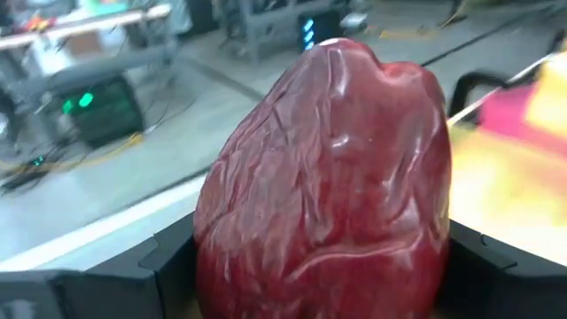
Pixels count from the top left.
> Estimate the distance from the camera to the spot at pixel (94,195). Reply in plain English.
From the viewpoint of this photo, the spot at pixel (94,195) is 1768 mm away.
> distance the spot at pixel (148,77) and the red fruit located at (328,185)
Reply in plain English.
The real-world distance between the spot at pixel (148,77) and the red fruit located at (328,185) is approximately 3604 mm.
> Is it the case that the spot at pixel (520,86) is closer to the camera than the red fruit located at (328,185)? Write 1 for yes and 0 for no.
0
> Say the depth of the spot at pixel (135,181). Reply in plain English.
The spot at pixel (135,181) appears at a camera distance of 1841 mm.
